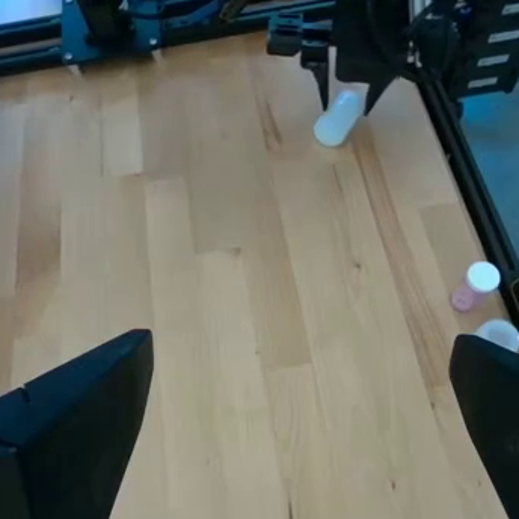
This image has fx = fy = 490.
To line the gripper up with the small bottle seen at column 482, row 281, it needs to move 17.3 centimeters right.
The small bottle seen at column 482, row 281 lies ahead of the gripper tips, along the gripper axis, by 28.1 centimeters.
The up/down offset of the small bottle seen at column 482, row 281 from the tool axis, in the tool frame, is 9.0 centimeters down.
